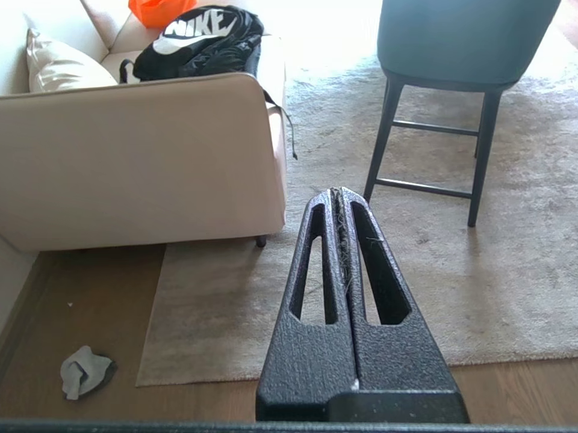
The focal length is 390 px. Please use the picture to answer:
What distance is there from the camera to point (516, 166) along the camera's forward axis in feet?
4.79

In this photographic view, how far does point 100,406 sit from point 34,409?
18.5cm

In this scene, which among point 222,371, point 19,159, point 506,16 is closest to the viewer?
point 506,16

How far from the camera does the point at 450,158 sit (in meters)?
1.52

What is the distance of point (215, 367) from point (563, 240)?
1.17 metres

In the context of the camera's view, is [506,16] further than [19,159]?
No

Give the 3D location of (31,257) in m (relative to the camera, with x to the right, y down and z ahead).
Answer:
(-0.847, 0.135, 1.305)

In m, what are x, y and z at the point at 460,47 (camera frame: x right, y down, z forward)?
(0.403, -0.397, 0.888)

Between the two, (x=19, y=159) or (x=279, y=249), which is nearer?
(x=19, y=159)

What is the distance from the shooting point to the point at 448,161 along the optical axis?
151.1 centimetres

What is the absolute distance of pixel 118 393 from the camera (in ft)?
3.54

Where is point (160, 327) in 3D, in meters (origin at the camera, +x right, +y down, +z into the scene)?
(-0.388, 0.337, 1.184)

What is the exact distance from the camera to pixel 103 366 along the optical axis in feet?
3.65

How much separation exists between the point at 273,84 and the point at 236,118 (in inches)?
15.58

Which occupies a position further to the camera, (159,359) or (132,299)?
(132,299)

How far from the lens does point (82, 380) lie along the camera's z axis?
3.502 feet

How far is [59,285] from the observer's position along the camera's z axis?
133.2 cm

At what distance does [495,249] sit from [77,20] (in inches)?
62.29

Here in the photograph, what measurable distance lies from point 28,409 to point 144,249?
55.0 cm

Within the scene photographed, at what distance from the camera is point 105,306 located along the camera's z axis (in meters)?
1.26

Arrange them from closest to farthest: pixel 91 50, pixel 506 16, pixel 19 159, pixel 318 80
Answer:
pixel 506 16, pixel 19 159, pixel 91 50, pixel 318 80

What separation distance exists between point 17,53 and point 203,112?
0.62 meters

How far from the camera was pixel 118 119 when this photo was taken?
2.835 ft
